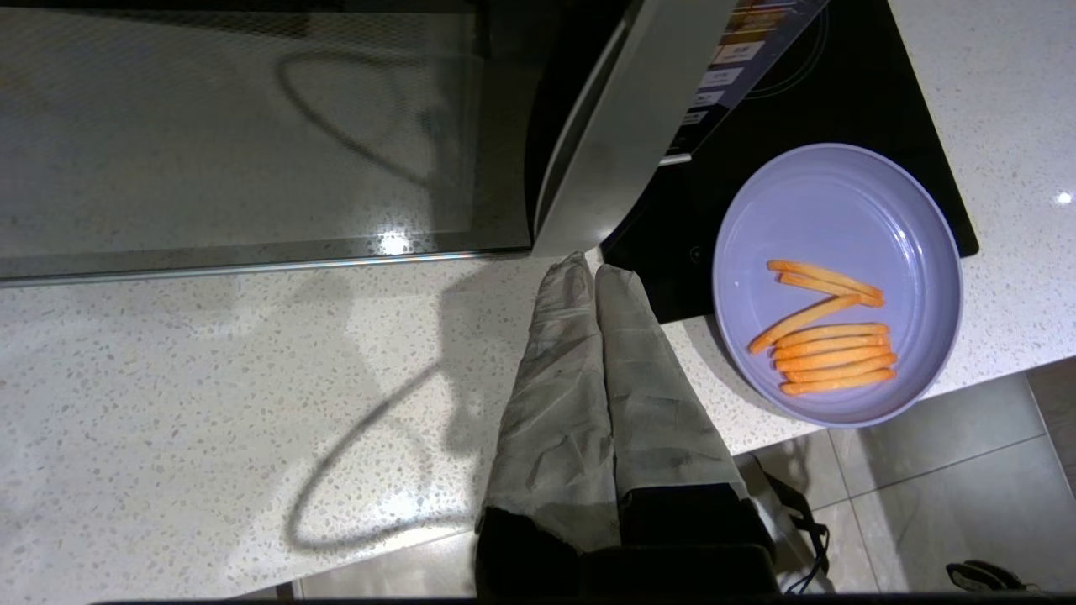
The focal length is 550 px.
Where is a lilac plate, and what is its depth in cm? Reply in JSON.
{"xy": [830, 208], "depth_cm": 40.9}
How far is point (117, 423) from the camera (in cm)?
33.2
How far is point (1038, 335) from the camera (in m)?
0.442
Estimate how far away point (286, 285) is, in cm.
36.2
